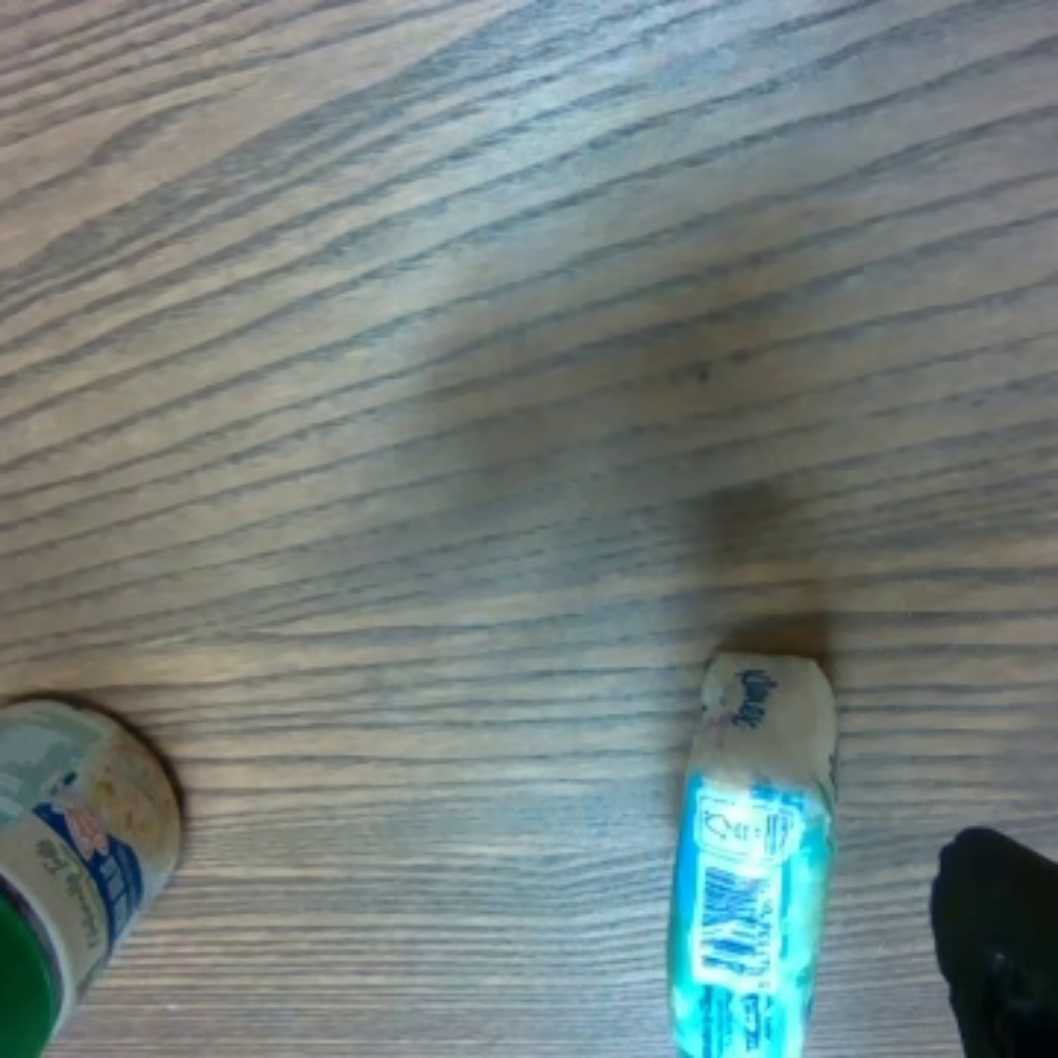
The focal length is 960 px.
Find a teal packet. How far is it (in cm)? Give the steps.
Location: (759, 780)
Opposite edges: (681, 850), (830, 867)
Apparent size = √((830 − 681)² + (867 − 850)²) = 150 px
Real size ≈ 2.6 cm
Distance from the camera = focal length × real size / apparent size = 960 × 2.6 / 150 = 16.6 cm
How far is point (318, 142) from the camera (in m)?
0.196
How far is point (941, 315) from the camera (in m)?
0.185
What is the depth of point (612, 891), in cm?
24.3
